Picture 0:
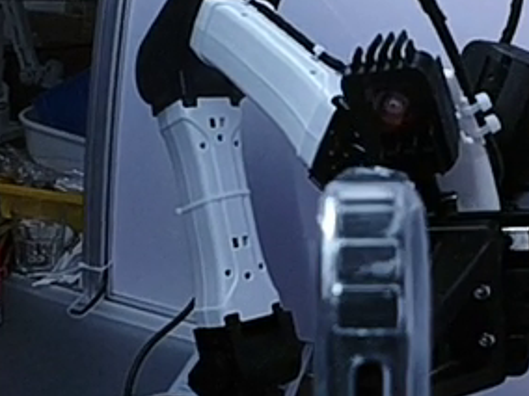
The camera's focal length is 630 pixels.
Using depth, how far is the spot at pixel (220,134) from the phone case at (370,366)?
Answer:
Measured in 3D, the distance from the spot at pixel (220,134) to the phone case at (370,366) is 0.48 m.
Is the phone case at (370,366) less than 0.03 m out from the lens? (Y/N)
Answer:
N
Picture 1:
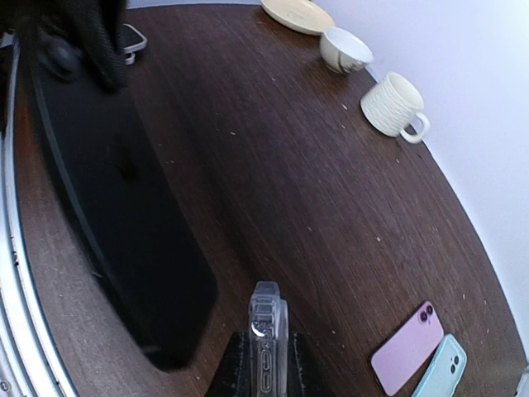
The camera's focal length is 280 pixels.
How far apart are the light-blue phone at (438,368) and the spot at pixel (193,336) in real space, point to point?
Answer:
Measured in 3D, the distance from the light-blue phone at (438,368) to the spot at pixel (193,336) is 0.41 m.
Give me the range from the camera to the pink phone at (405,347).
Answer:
The camera sees the pink phone at (405,347) at a depth of 0.31 m.
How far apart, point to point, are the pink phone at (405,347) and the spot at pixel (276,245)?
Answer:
Measured point to point, the pink phone at (405,347) and the spot at pixel (276,245) are 0.23 m apart.
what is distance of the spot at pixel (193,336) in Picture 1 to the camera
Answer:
The spot at pixel (193,336) in Picture 1 lies at roughly 0.09 m from the camera.
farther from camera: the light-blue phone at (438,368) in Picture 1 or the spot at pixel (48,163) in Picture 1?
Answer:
For the light-blue phone at (438,368) in Picture 1 versus the spot at pixel (48,163) in Picture 1, the deeper object is the light-blue phone at (438,368) in Picture 1.
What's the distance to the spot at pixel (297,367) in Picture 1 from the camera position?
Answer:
The depth of the spot at pixel (297,367) in Picture 1 is 0.07 m.
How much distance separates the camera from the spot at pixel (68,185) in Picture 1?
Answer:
Looking through the camera, the spot at pixel (68,185) in Picture 1 is about 0.06 m away.
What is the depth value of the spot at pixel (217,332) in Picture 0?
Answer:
Relative to the camera, the spot at pixel (217,332) in Picture 0 sits at a depth of 0.52 m.
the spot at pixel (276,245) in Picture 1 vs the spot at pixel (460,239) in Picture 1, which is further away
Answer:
Between the spot at pixel (276,245) in Picture 1 and the spot at pixel (460,239) in Picture 1, the object deeper in the scene is the spot at pixel (460,239) in Picture 1.
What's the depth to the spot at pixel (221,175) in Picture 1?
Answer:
The z-distance from the camera to the spot at pixel (221,175) in Picture 1 is 0.33 m.
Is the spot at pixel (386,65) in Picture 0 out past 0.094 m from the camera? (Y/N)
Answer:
Y
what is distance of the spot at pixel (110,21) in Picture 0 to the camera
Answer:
The distance between the lens and the spot at pixel (110,21) in Picture 0 is 0.72 m.
